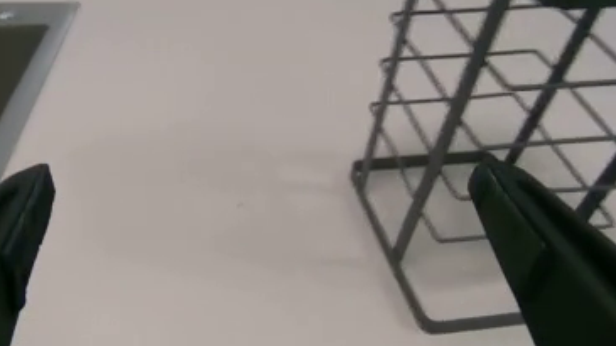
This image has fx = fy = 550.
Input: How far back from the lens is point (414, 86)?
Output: 0.550 m
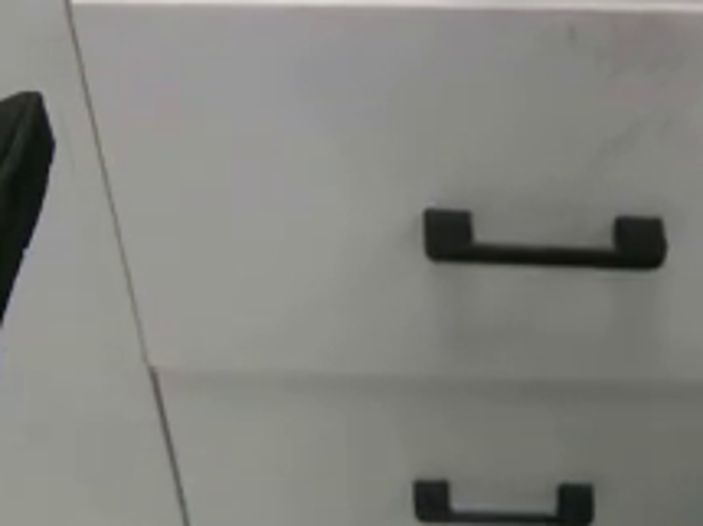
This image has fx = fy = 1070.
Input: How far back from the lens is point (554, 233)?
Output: 0.459 m
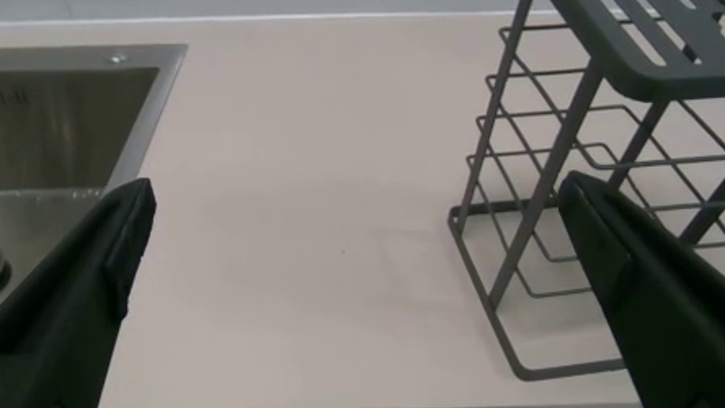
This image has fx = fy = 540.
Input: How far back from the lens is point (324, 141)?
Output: 0.517 m
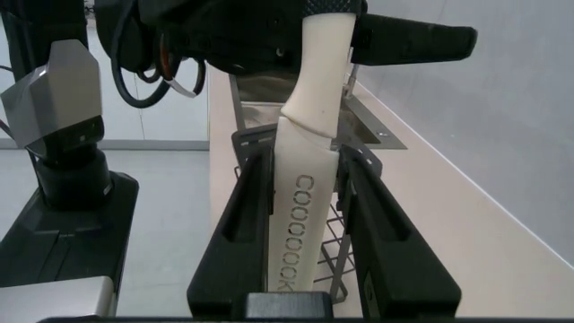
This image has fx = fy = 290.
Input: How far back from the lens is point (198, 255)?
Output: 1.250 m
